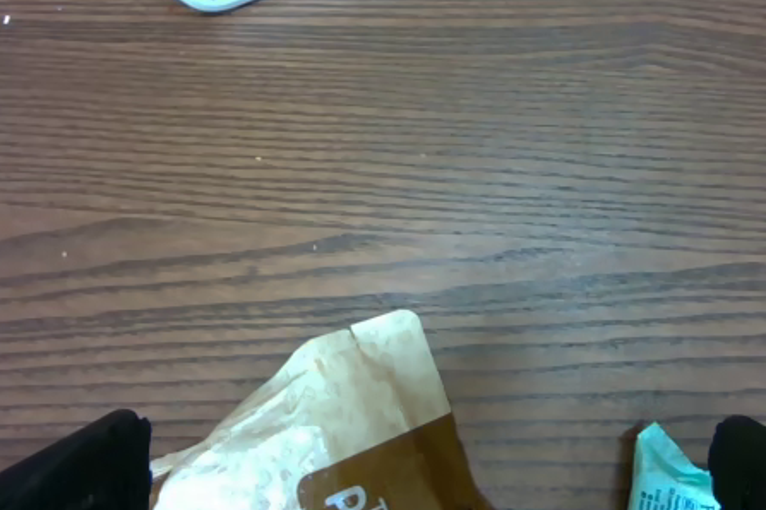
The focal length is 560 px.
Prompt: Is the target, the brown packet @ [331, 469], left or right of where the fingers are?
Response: It's left for the brown packet @ [331, 469].

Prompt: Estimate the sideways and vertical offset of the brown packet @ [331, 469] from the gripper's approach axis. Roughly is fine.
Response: It's 2 inches left and 3 inches down in the gripper's frame.

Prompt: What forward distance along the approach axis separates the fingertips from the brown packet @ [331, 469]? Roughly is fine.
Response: 3 inches forward.

